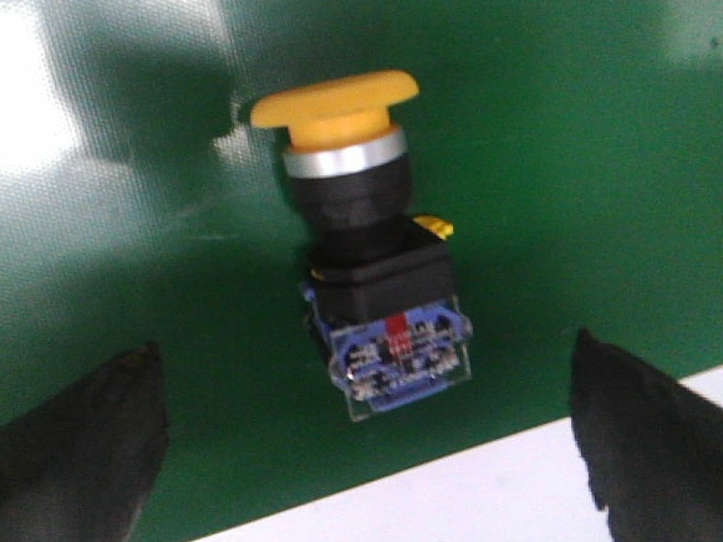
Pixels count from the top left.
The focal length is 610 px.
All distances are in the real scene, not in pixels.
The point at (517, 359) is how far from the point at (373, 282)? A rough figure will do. 7 centimetres
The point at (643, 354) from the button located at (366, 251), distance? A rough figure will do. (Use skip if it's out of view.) 11 centimetres
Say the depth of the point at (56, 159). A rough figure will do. 15 centimetres
